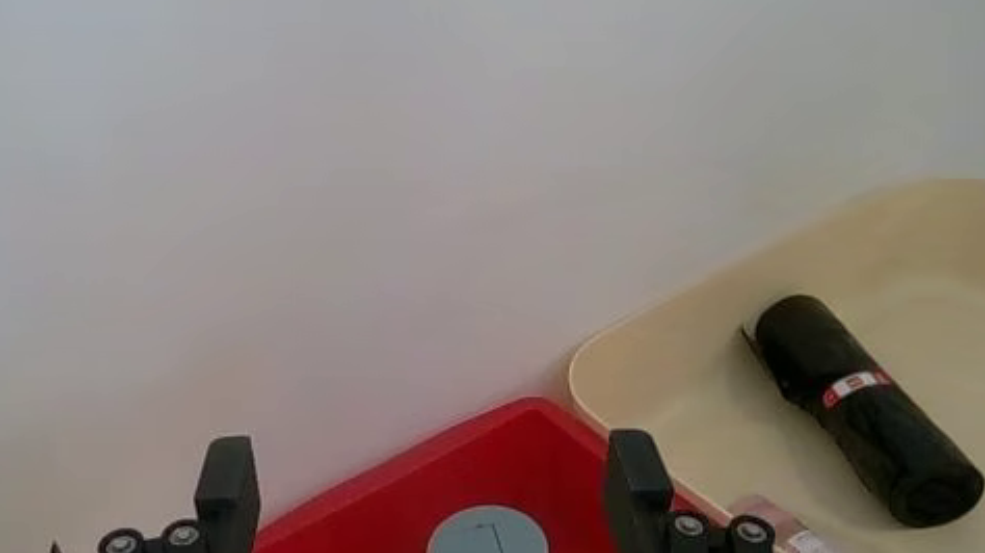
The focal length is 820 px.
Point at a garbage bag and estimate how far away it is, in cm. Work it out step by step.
Location: (867, 410)
Endpoints: (766, 310), (959, 517)
Apparent span = √((959 − 766)² + (517 − 310)²) = 283 px
Real span ≈ 16.1 cm
Distance from the camera = focal length × real span ÷ apparent span = 820 × 16.1 ÷ 283 = 46.7 cm
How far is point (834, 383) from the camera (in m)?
0.46
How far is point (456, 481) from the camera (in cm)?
42.2
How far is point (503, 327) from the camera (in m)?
0.42
